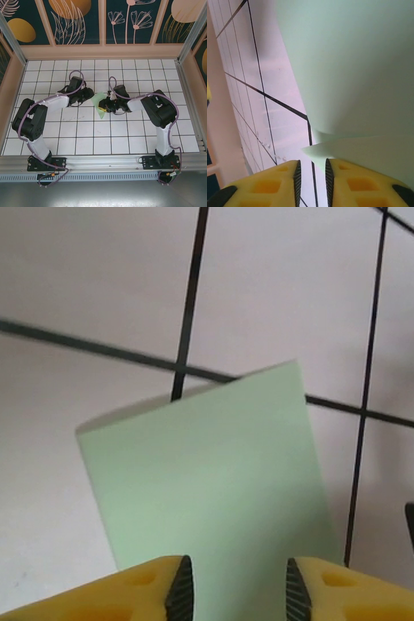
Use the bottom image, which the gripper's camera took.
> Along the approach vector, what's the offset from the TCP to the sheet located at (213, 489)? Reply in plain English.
The forward distance from the fingertips along the tool axis to the sheet located at (213, 489) is 0.066 meters.
